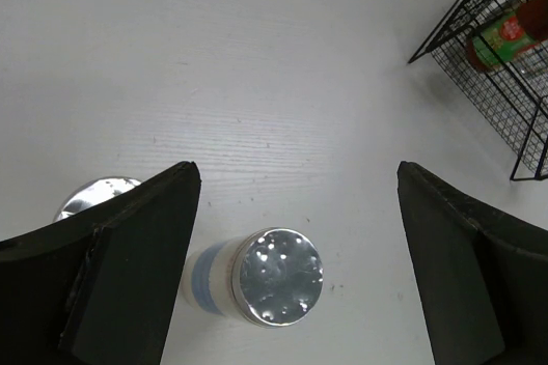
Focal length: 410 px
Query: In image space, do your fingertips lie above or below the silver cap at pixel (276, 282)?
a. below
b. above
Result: b
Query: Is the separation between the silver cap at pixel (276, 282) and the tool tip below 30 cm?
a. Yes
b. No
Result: a
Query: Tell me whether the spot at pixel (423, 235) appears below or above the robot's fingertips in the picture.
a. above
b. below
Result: b
